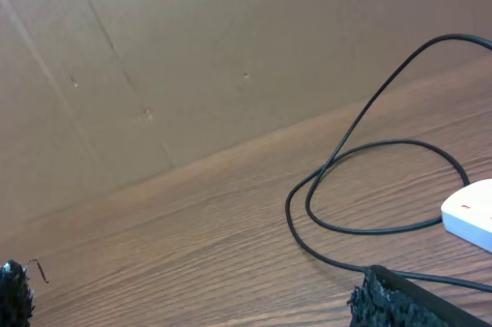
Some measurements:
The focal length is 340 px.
Under 24 inches from my fingertips to the charger seen at <489, 207>? Answer: Yes
